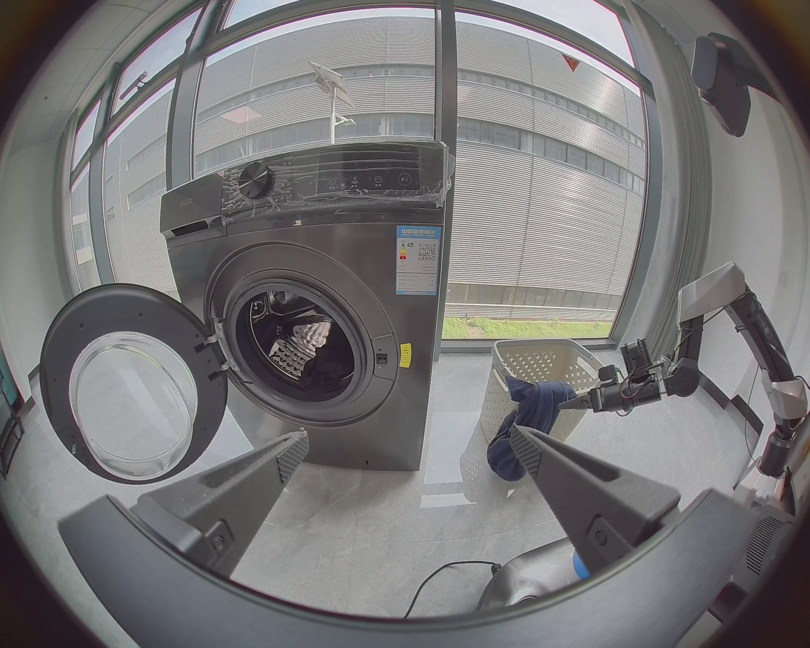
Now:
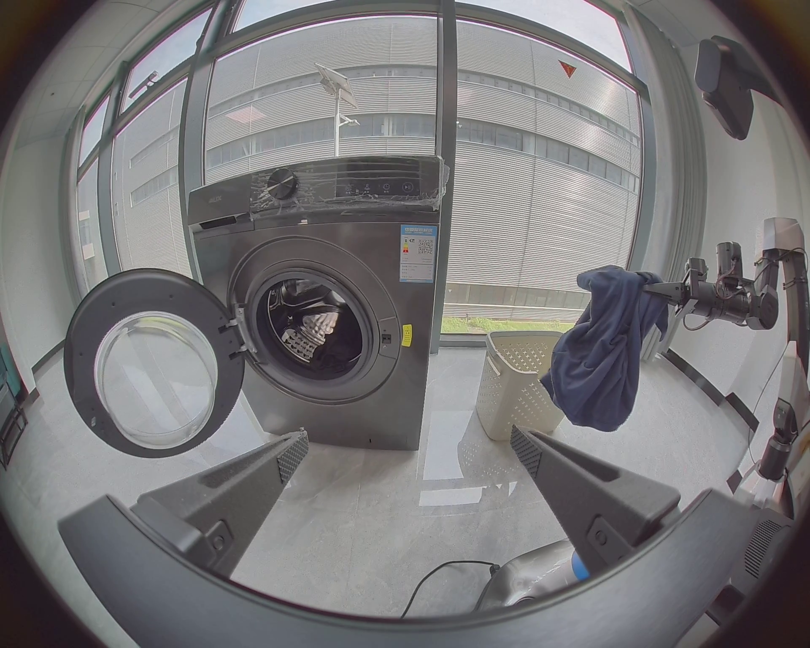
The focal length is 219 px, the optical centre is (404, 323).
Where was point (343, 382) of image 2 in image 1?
[335, 404]
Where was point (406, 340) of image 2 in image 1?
[405, 361]
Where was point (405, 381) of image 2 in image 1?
[404, 403]
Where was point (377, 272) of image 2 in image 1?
[369, 283]
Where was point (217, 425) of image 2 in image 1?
[200, 451]
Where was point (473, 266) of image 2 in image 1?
[472, 266]
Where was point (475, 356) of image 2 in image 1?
[478, 363]
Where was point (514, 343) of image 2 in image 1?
[520, 353]
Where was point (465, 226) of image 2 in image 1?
[465, 225]
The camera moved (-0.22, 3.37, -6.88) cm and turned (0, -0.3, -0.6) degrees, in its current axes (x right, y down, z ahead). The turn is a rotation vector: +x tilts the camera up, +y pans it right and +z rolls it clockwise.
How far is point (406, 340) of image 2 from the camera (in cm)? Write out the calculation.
Same point in image 1: (405, 361)
Lens distortion: small
Corrected for the turn = (405, 361) rotated by (0, 0.3, 0.6) degrees = (406, 361)
Shift in y = 361 - 340 = 21 px
Pixels from centre = 361 - 323 = 38 px
Depth = (focal length * move down - pixels from centre * move ahead) / shift = (219 * 3.37 - 38 * (-6.88)) / 21 = (738.03 - (-261.44)) / 21 = 999.47 / 21 = 47.6 cm
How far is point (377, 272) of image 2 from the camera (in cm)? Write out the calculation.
Same point in image 1: (369, 283)
Lens distortion: small
Corrected for the turn = (369, 283) rotated by (0, 0.3, 0.6) degrees = (371, 283)
Shift in y = 283 - 272 = 11 px
Pixels from centre = 283 - 323 = -40 px
Depth = (focal length * move down - pixels from centre * move ahead) / shift = (219 * 3.37 - (-40) * (-6.88)) / 11 = (738.03 - 275.2) / 11 = 462.83 / 11 = 42.1 cm
